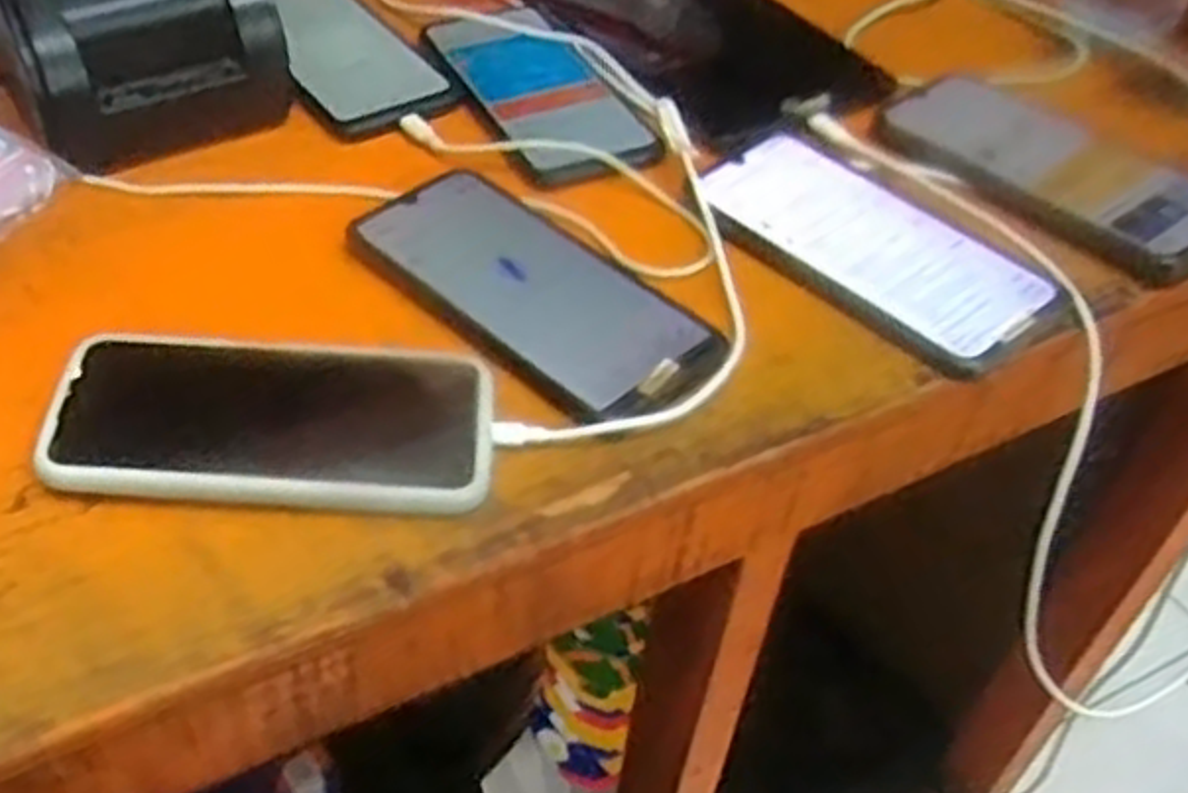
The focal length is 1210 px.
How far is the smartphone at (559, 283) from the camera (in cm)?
53.5
